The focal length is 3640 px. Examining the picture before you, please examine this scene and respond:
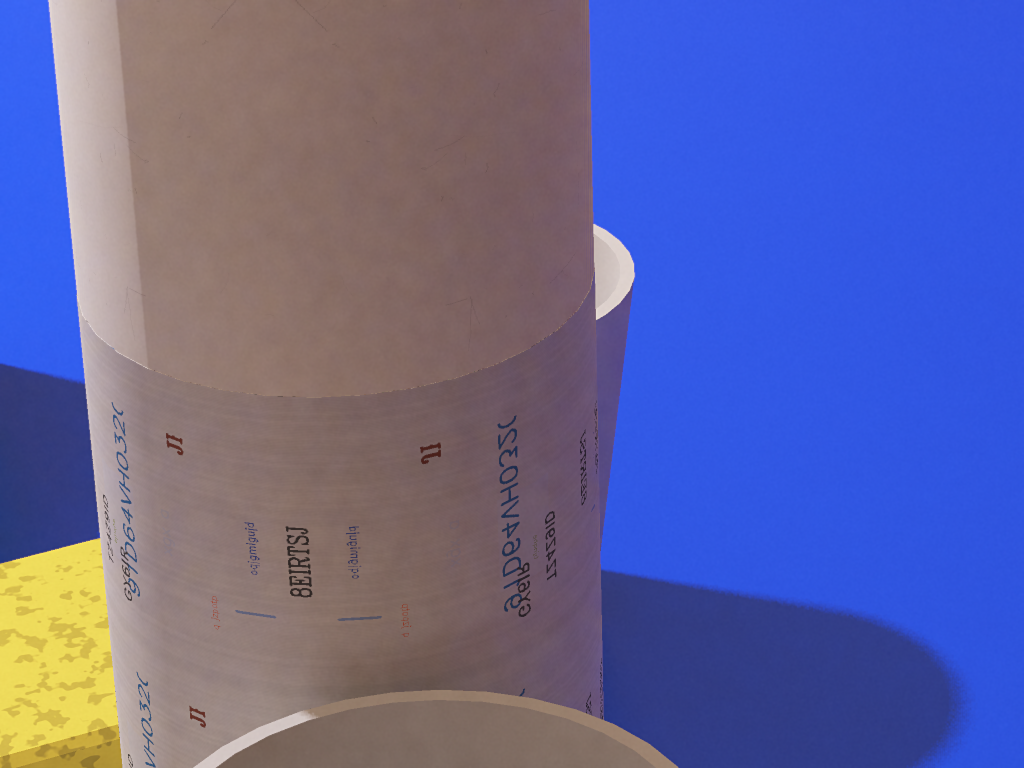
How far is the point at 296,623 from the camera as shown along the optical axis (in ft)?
1.981

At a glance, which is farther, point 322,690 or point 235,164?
point 322,690

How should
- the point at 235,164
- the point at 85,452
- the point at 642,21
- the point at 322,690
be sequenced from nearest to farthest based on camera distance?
1. the point at 235,164
2. the point at 322,690
3. the point at 85,452
4. the point at 642,21

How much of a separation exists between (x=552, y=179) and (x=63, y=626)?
7.75 inches

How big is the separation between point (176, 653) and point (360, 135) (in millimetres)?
107

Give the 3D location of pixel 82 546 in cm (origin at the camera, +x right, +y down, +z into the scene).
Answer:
(-9.0, 3.4, 76.4)

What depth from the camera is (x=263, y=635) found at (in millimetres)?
606

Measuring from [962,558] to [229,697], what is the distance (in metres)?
0.260

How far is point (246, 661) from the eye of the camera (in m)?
0.610

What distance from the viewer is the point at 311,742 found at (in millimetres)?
598

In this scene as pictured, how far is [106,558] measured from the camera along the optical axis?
0.632m

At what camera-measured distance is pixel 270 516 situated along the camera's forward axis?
594mm

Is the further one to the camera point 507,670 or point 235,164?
point 507,670

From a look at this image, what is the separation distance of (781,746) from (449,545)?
0.183m

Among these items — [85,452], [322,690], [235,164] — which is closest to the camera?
[235,164]

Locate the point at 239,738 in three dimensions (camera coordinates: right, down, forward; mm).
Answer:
(-44, 58, 591)

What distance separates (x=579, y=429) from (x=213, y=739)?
8.2 centimetres

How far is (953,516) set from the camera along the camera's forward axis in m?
0.843

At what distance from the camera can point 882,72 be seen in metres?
1.063

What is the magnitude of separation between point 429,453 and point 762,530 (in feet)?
0.854

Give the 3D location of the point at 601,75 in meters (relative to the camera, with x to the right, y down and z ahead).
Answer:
(0.026, -0.090, 1.067)

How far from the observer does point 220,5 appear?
0.552 meters
